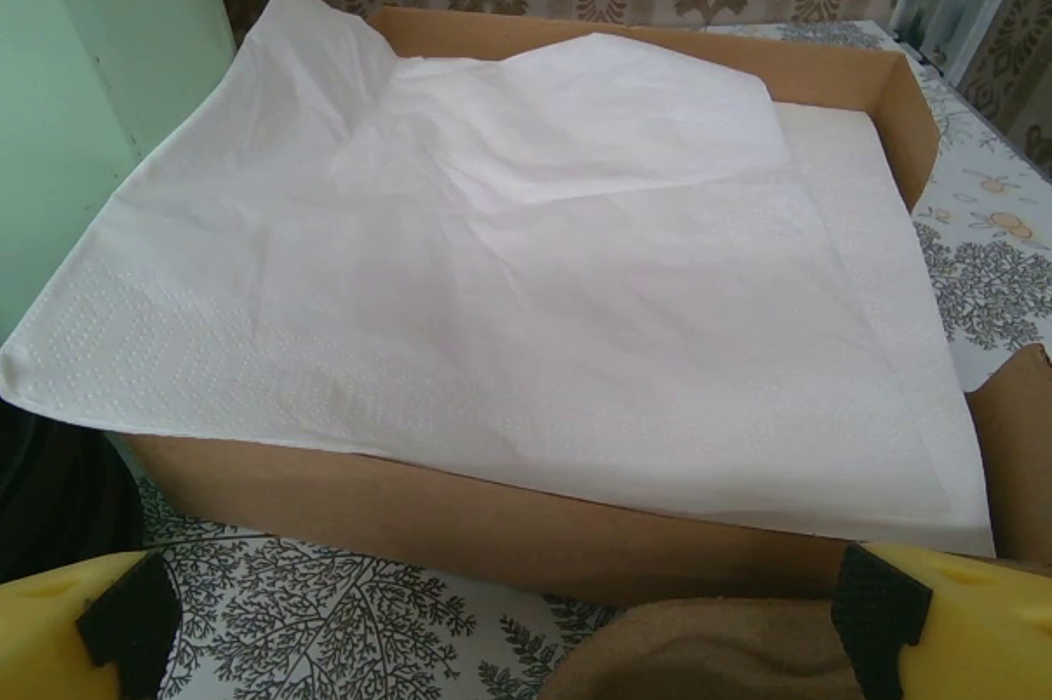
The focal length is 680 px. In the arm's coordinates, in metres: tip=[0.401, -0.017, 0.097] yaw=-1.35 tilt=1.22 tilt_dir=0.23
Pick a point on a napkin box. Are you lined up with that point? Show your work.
Napkin box: at (460, 514)
Going straight down, the gripper lands at: (510, 680)
Gap right in the picture ≈ -0.010 m
Gap up in the picture ≈ 0.035 m
Picture right, in the arm's axes = (cos(yaw), sin(yaw)) = (cos(-1.35), sin(-1.35)) = (0.219, -0.976)
Picture up, in the arm's axes = (-sin(yaw), cos(yaw)) = (0.976, 0.219)
Move = gap right × picture right + gap up × picture up = -0.010 × (0.219, -0.976) + 0.035 × (0.976, 0.219) = (0.032, 0.017) m
New position = tip + move = (0.401, -0.017) + (0.032, 0.017) = (0.433, 0.000) m
Length of the move = √(0.032² + 0.017²) = 0.036 m
Lined up (within 0.02 m)? 0.036 ≥ 0.02, so no
